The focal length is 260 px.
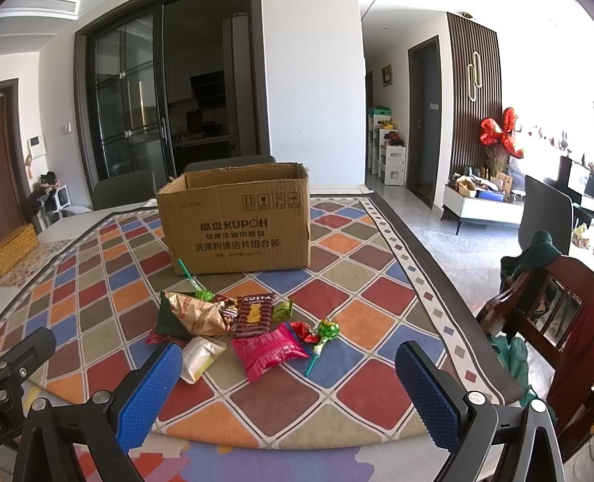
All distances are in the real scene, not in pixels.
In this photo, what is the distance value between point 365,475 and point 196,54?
4.229 metres

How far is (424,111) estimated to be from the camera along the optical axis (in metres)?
2.883

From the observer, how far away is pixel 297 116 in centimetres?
145.1

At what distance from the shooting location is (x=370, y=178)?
396.9 centimetres

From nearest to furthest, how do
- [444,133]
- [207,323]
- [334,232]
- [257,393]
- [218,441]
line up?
[218,441]
[257,393]
[207,323]
[334,232]
[444,133]

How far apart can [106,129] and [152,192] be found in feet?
4.141

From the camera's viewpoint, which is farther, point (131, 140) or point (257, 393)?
point (131, 140)

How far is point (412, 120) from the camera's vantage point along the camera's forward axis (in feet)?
10.075

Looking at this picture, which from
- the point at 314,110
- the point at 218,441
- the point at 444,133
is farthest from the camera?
the point at 444,133

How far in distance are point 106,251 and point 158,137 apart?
1.439 meters

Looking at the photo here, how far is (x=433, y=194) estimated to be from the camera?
9.009 ft

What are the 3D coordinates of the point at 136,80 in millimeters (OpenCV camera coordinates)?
(-1157, -1232, 1377)

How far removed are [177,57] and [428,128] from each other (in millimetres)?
3628

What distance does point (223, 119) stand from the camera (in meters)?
3.387

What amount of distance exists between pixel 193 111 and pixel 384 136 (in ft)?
9.464

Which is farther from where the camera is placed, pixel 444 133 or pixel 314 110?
pixel 444 133

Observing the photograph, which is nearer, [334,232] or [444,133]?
[334,232]

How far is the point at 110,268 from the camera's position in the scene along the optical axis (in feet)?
1.480

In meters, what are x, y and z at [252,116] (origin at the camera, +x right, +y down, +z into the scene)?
(-0.288, -0.840, 1.581)

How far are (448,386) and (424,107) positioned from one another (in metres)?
3.756

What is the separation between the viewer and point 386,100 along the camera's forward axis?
12.486 ft

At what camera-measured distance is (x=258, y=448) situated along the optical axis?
16.7 centimetres

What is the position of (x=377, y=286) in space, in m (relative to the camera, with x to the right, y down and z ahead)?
(0.121, 0.068, 0.374)
